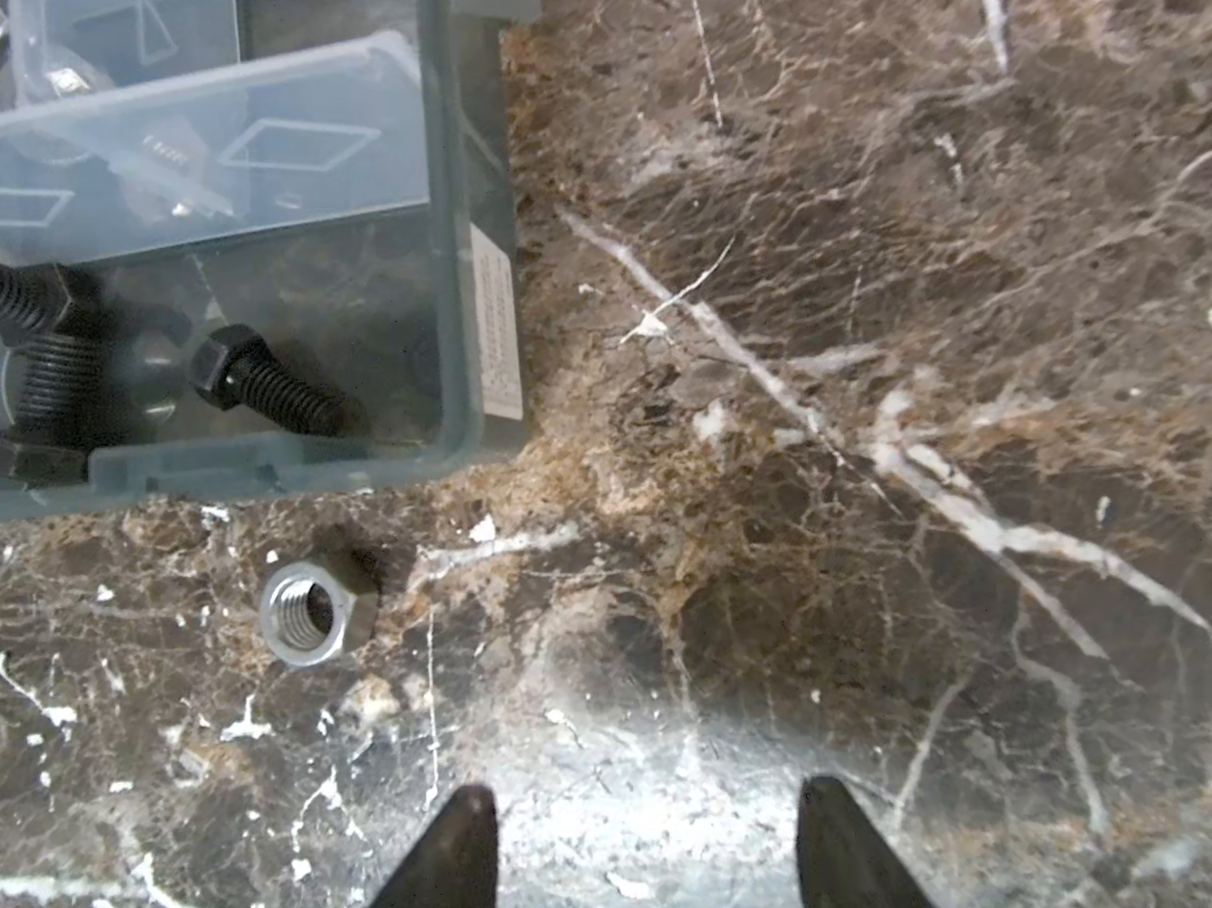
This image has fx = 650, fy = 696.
Query: Would the silver nut at (316,615) mostly fit inside a crop of the image's left half?
Result: yes
Query: Which side of the silver nut at (316,615) would you tap to send it toward the middle of the picture, right or left?
Result: left
